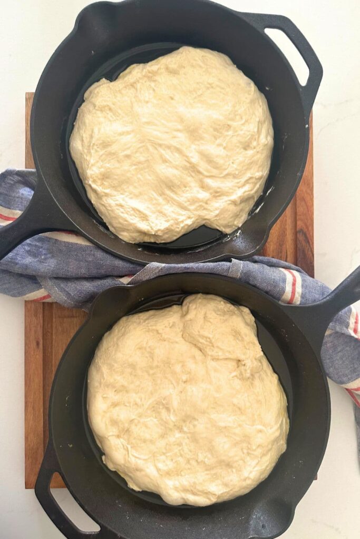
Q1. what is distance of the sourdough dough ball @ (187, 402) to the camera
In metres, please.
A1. 0.796 meters

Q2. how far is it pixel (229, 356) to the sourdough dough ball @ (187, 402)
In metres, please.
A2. 0.072 meters

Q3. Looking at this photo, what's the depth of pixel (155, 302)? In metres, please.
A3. 0.856 meters

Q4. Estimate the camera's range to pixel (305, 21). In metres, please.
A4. 0.891 meters

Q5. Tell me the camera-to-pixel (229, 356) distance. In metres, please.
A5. 0.805 meters

